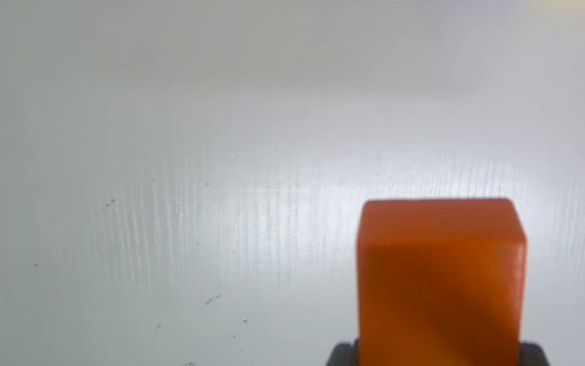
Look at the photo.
Operator: Tell me how far it is between point (26, 280) and point (178, 194).
A: 1.6 cm
B: 15.2 cm
C: 3.3 cm
D: 7.1 cm
Robot: D
Operator: Judge whether point (60, 93) lies more than 10 cm away from the camera.
A: No
B: Yes
Robot: B
Operator: In terms of depth, which comes first from the camera: point (413, 0) or point (76, 280)?
A: point (76, 280)
B: point (413, 0)
Robot: B
